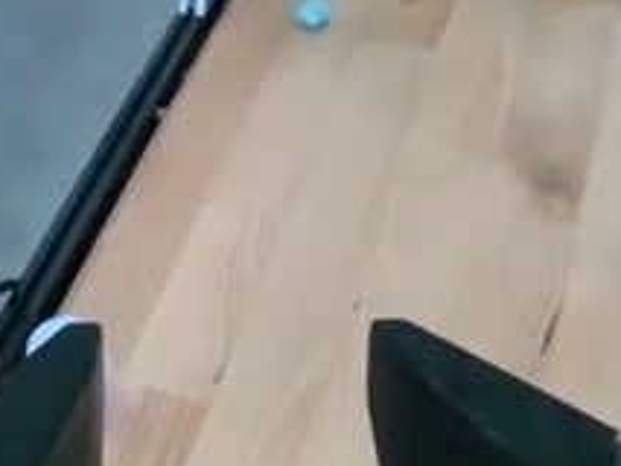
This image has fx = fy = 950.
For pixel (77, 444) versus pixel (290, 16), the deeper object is pixel (290, 16).
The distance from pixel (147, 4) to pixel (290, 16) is 147.1 cm.
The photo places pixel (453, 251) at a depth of 48.8 cm.
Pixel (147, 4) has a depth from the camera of 199.8 cm.
